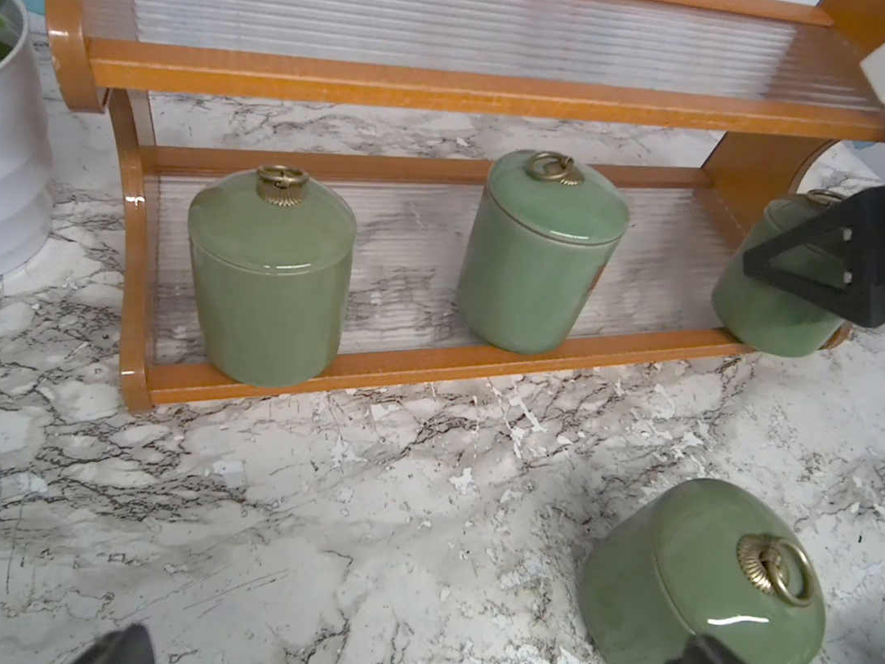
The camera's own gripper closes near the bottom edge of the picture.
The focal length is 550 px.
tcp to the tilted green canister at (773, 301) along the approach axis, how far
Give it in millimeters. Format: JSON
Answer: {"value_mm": 254}
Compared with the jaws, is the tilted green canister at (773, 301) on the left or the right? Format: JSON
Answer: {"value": "right"}
